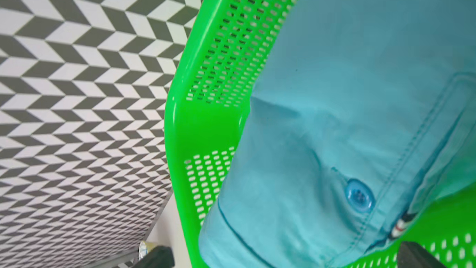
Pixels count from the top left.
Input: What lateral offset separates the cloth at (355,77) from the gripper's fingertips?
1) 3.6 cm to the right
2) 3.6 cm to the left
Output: 1
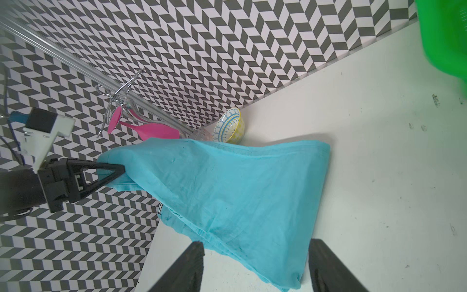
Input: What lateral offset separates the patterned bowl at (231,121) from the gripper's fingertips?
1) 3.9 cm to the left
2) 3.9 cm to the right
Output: 1
